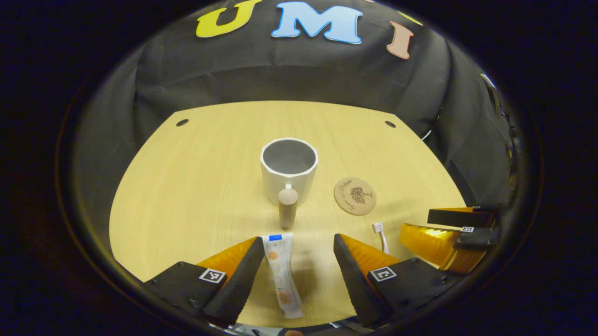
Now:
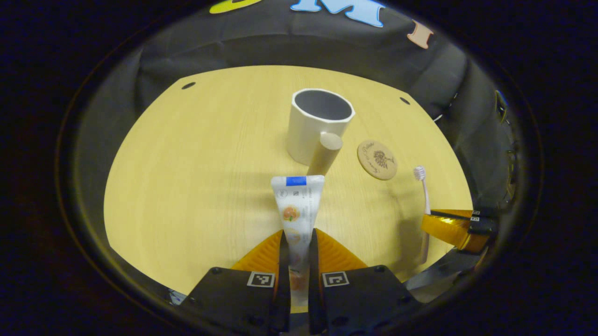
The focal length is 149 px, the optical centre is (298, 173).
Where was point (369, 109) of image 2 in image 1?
[350, 141]
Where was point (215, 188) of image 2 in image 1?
[206, 228]
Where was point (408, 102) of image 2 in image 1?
[394, 125]
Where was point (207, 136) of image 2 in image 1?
[198, 180]
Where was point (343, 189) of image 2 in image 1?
[318, 228]
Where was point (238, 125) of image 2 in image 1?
[224, 170]
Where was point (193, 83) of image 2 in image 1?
[186, 120]
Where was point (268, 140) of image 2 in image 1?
[250, 185]
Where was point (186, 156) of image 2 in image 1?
[181, 197]
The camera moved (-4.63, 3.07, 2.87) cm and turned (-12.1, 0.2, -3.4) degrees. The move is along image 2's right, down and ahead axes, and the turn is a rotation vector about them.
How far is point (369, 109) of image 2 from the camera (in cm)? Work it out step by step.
Same point in image 1: (350, 141)
Lens distortion: too large to triangulate
Depth by eye ≈ 38.1 cm
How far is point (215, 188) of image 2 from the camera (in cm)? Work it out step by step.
Same point in image 1: (206, 228)
Lens distortion: too large to triangulate
Depth by eye ≈ 21.7 cm
